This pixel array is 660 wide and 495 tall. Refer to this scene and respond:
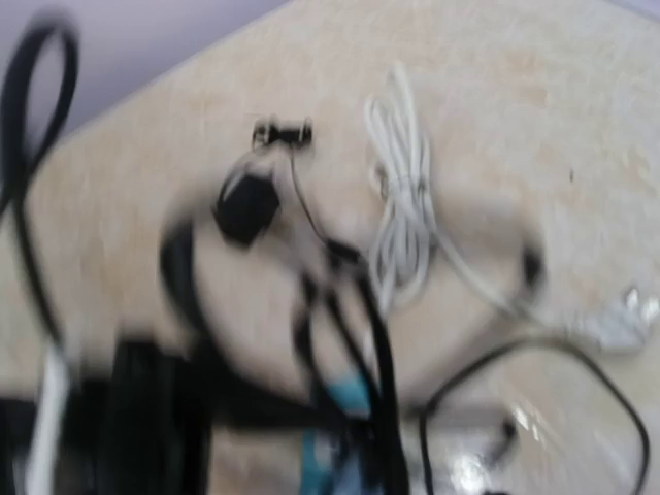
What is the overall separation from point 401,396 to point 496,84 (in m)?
0.30

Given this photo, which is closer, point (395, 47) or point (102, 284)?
point (102, 284)

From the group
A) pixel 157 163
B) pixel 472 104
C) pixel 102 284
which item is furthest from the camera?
pixel 157 163

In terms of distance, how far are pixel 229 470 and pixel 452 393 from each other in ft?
0.46

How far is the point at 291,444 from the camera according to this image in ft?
0.99

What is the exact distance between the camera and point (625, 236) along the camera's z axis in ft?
1.10

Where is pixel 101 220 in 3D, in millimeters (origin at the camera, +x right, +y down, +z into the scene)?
(-200, -25, 451)

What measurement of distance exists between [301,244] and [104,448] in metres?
0.29

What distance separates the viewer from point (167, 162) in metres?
0.48

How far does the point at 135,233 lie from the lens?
0.43m

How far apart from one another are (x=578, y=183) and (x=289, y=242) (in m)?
0.22

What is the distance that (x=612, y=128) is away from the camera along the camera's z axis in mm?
395

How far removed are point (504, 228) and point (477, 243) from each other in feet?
0.08

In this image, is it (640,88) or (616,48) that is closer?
(640,88)

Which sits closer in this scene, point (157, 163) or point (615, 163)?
point (615, 163)

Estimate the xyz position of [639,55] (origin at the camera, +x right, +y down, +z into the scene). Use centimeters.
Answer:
(30.2, -18.5, 44.3)

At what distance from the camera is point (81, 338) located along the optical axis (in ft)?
1.24

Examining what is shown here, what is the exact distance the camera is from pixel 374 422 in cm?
20.2

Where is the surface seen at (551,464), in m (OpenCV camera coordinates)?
(0.124, 0.119, 0.264)

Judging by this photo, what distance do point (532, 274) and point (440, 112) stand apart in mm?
177

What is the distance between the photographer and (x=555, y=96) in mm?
429

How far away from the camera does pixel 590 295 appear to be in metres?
0.32

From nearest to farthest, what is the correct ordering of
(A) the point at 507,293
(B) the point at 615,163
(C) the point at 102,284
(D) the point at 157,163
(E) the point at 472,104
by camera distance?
(A) the point at 507,293, (B) the point at 615,163, (C) the point at 102,284, (E) the point at 472,104, (D) the point at 157,163
